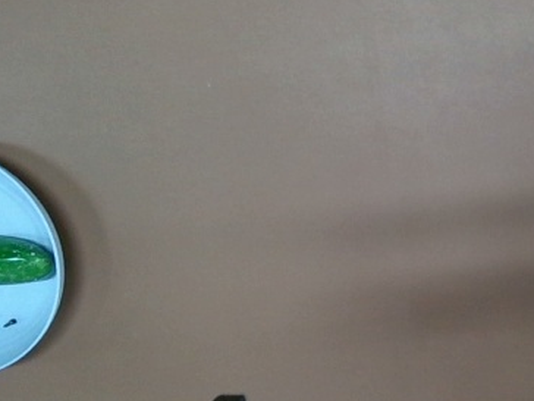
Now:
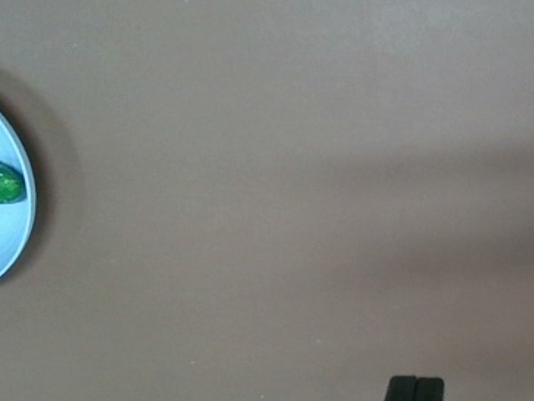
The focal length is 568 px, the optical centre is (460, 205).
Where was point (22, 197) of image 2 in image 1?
[51, 274]
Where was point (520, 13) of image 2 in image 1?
[521, 85]
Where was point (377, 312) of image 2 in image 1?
[393, 377]
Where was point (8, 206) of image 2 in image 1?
[37, 284]
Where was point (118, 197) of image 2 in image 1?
[141, 271]
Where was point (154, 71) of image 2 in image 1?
[178, 151]
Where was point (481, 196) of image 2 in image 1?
[492, 259]
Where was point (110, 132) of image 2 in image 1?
[136, 210]
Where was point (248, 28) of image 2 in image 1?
[266, 108]
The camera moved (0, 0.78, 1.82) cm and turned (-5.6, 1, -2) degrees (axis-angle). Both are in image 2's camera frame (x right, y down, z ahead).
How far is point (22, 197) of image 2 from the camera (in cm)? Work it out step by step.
In image 1: (51, 274)
Lens distortion: too large to triangulate
Estimated depth ≈ 52.2 cm
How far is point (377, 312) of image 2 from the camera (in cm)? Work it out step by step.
In image 1: (393, 377)
Lens distortion: small
Corrected for the turn = (393, 377) rotated by (5.6, -1, 2) degrees = (380, 316)
Shift in y = 316 − 312 = 4 px, too small to triangulate
Estimated depth ≈ 56.1 cm
